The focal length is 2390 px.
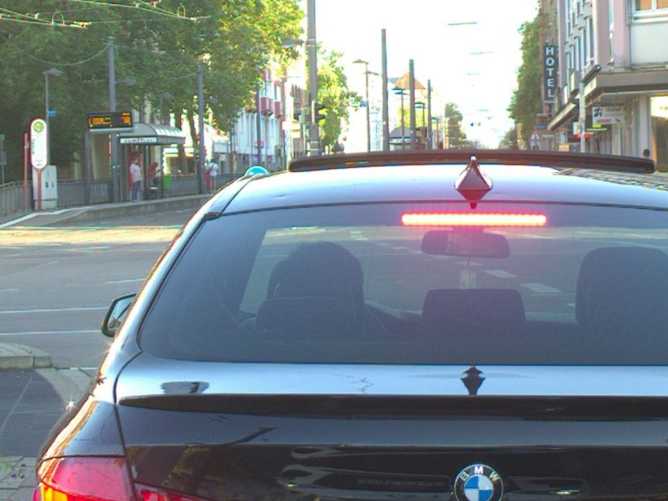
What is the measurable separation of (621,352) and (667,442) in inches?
6.9

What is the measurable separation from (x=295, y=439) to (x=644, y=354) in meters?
0.60

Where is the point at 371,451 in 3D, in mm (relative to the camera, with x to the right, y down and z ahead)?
(62, 331, 3976)

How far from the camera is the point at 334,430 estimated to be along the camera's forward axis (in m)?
4.01

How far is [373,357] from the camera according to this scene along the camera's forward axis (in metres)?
4.05

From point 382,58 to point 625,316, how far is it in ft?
240

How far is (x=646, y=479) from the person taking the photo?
12.9 ft

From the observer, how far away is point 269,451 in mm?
3986

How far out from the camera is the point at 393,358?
13.3 feet

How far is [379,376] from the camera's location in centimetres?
402

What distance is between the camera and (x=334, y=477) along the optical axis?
158 inches

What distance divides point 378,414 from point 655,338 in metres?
0.79

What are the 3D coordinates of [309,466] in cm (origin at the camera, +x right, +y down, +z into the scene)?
(-4, 35, 395)

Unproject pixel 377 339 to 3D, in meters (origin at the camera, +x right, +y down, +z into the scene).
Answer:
(0.07, 0.15, 4.06)

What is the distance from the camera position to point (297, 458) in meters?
3.99

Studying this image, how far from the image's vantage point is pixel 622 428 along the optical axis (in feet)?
13.1
